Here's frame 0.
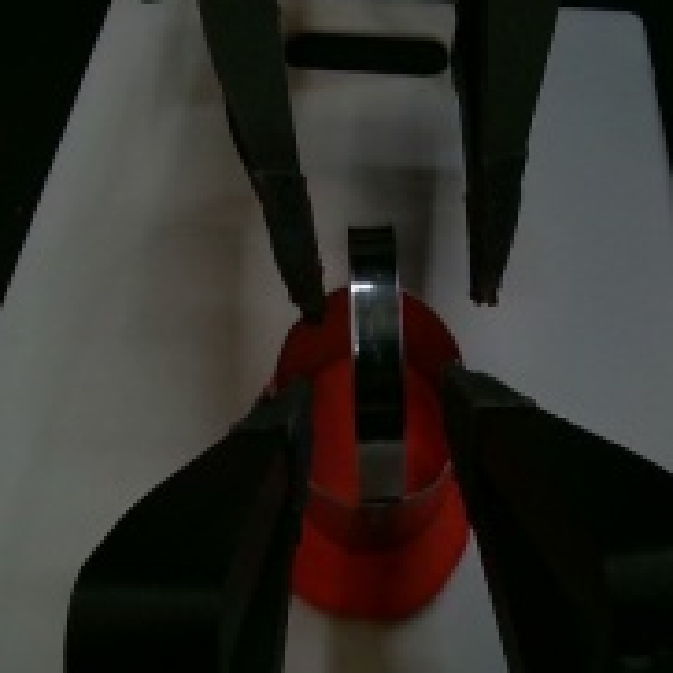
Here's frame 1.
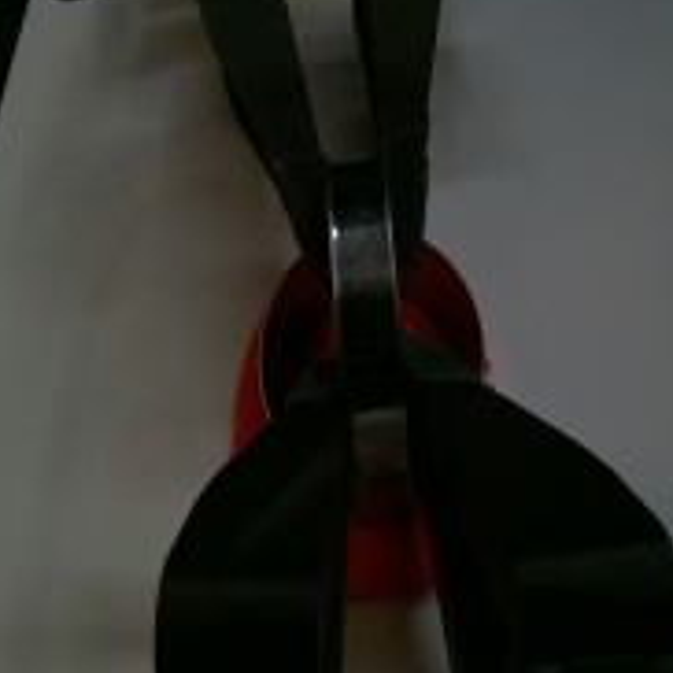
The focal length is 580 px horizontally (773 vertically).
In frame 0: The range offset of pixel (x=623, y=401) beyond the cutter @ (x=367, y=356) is 7.2 cm.
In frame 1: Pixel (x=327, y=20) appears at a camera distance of 21.9 cm.
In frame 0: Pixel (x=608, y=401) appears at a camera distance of 21.7 cm.
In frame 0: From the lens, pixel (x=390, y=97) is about 27.9 cm away.
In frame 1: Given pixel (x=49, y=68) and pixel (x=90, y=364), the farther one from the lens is pixel (x=49, y=68).
